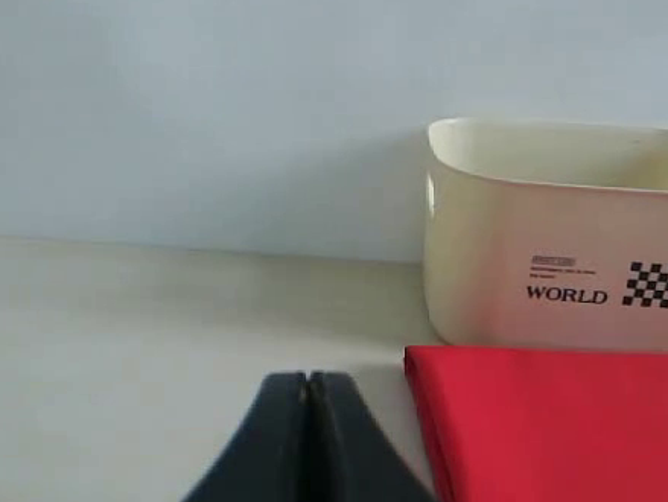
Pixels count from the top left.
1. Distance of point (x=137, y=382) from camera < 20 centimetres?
no
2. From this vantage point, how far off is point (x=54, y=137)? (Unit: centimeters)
65.4 centimetres
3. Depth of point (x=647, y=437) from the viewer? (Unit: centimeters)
44.8 centimetres
